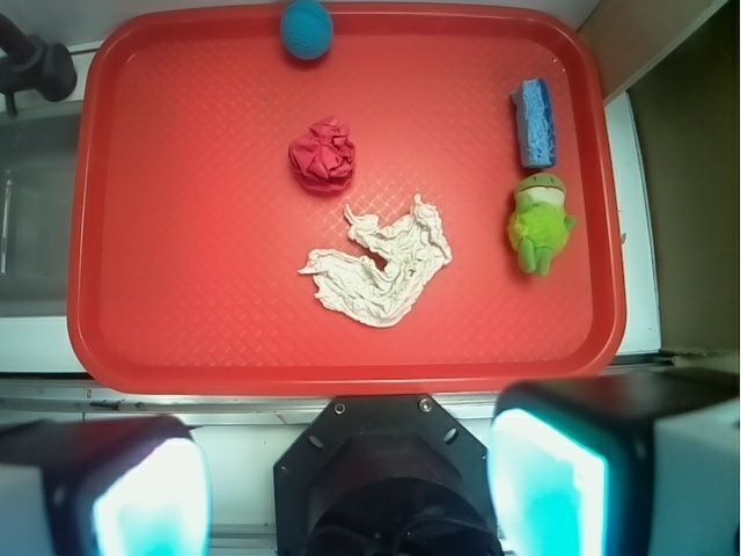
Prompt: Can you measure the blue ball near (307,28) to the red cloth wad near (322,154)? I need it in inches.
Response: Approx. 4.2in

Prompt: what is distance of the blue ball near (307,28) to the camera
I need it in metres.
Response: Approx. 0.300m

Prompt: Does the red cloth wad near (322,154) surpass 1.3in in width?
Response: Yes

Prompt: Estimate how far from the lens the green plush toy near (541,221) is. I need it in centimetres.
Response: Approx. 28.9cm

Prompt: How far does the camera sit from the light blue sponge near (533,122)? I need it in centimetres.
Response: Approx. 30.7cm

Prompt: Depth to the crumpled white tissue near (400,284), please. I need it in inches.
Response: Approx. 12.1in

